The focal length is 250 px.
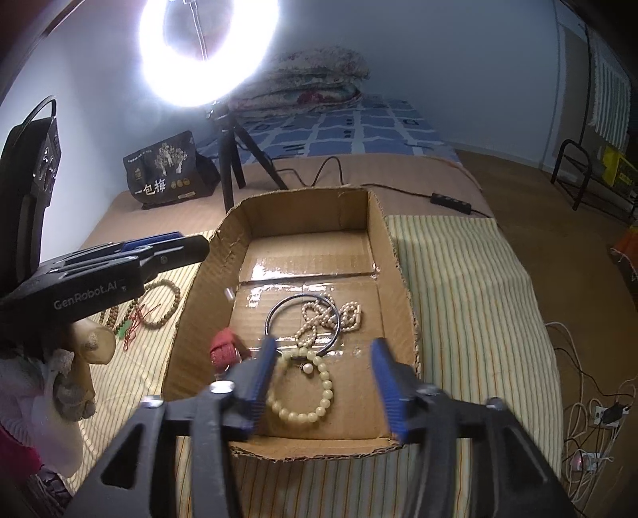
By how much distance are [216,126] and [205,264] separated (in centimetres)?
23.9

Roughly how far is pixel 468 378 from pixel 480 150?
179.9 cm

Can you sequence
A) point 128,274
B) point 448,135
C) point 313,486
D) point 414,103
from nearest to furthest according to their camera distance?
point 128,274
point 313,486
point 414,103
point 448,135

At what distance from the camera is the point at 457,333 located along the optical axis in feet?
0.677

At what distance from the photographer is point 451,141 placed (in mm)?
1314

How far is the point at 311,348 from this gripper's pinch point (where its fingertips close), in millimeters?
92

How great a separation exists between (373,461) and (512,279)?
25.4cm

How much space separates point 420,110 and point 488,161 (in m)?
0.569

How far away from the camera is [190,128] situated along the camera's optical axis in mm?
860

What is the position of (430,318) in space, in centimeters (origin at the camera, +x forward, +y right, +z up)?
(22.2, 10.7, -4.0)

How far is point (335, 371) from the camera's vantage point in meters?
0.198

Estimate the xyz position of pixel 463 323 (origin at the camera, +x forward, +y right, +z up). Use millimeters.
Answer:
(212, 142, -46)

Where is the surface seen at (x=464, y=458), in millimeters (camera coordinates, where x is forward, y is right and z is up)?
(133, 117, -148)

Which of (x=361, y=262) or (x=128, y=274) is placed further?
(x=361, y=262)

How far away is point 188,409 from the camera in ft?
0.209

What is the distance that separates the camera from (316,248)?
11.68 inches

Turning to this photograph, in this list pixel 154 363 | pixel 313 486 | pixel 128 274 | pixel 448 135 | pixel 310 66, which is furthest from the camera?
pixel 448 135

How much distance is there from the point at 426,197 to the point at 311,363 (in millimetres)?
322

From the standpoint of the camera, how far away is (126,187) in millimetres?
600

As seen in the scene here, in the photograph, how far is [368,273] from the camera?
0.263 metres

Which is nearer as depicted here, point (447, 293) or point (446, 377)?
point (446, 377)

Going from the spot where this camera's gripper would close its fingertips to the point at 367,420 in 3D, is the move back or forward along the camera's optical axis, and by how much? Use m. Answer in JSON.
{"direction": "forward", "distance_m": 0.037}

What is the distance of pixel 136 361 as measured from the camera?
0.726 feet

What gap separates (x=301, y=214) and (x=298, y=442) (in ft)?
0.826

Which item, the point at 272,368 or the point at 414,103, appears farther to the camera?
the point at 414,103

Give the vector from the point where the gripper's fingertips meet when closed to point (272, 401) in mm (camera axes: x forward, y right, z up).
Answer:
(53, -41, -66)

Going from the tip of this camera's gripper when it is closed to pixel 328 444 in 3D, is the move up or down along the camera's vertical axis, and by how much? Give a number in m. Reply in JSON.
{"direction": "down", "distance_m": 0.086}
